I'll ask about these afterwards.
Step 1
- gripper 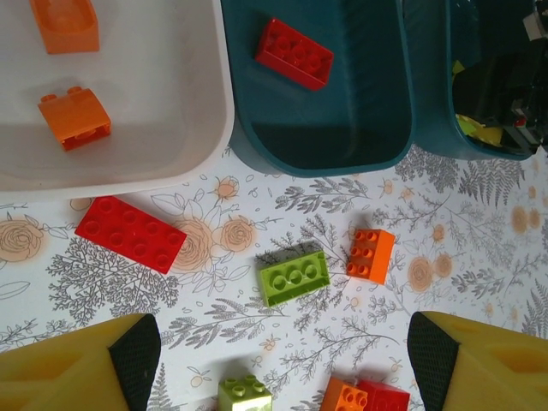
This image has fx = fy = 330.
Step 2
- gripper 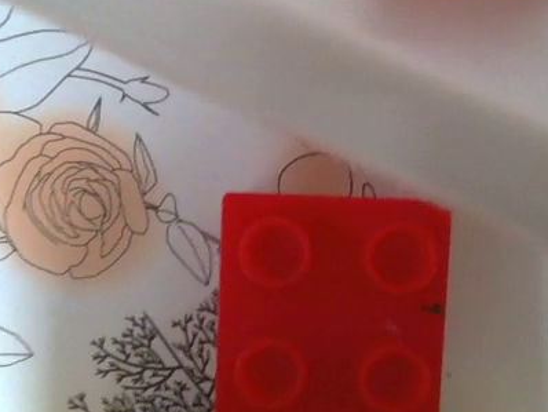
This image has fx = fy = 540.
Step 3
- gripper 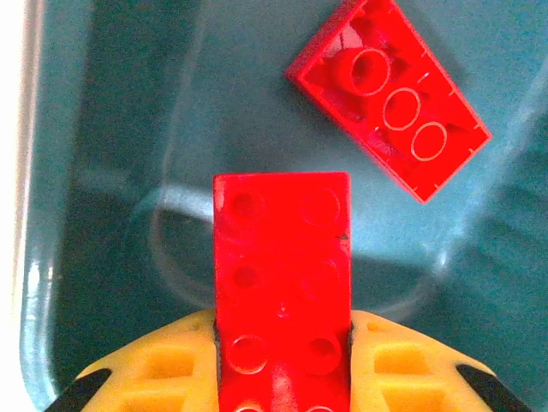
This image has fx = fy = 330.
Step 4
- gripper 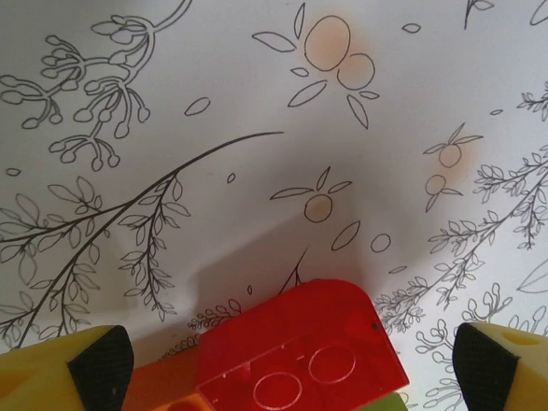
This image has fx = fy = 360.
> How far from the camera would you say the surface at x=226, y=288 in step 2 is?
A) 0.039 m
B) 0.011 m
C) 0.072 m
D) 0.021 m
C)
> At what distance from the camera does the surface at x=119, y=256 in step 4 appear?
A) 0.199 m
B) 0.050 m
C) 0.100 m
C)
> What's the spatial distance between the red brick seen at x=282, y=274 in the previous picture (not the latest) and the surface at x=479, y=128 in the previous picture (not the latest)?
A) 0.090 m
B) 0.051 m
A)
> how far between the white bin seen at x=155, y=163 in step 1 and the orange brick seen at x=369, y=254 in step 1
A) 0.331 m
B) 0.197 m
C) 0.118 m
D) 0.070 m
B)
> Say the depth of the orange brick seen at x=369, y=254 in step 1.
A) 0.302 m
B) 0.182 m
A)
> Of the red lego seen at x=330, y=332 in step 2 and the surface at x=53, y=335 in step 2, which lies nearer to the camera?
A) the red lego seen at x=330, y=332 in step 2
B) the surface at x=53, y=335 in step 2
A)
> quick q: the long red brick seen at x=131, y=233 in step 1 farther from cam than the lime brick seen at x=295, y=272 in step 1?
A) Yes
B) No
B)
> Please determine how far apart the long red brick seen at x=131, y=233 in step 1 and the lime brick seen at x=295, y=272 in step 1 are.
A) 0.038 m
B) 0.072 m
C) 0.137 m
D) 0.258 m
C)
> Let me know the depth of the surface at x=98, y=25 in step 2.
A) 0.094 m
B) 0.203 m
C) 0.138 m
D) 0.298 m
A)
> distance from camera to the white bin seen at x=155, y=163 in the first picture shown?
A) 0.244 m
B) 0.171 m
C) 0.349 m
A)
